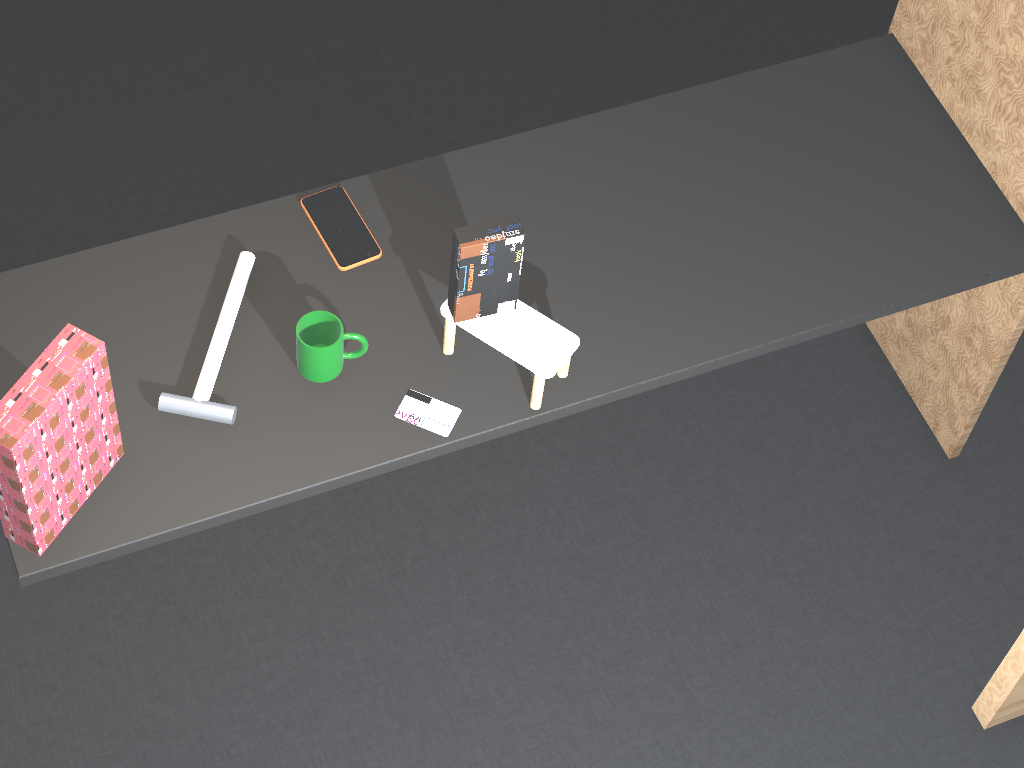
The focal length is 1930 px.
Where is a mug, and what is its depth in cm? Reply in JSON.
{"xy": [323, 346], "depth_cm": 289.6}
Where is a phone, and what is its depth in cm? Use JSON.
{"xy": [341, 228], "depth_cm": 301.6}
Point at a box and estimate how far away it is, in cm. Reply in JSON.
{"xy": [485, 268], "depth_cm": 273.1}
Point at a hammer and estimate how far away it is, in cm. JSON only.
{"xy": [214, 356], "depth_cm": 284.5}
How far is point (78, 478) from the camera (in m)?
2.665
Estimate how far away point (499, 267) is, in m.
2.741
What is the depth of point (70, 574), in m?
3.338
